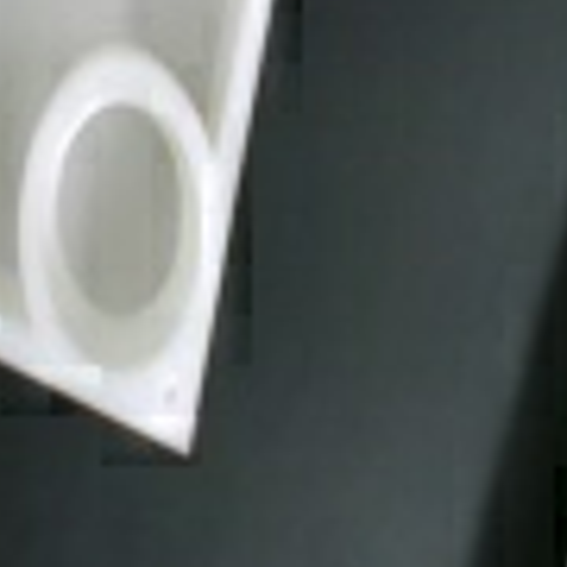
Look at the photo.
distance from camera to point (85, 450): 18.8 centimeters
point (185, 204) camera distance: 17.2 centimeters
point (85, 450) / point (387, 362) distance: 5.9 centimeters
camera depth of point (85, 148): 18.0 centimeters
point (185, 204)–point (349, 444) distance: 4.6 centimeters
point (387, 362) range from camera: 19.7 centimeters
point (185, 15) observed depth: 18.1 centimeters
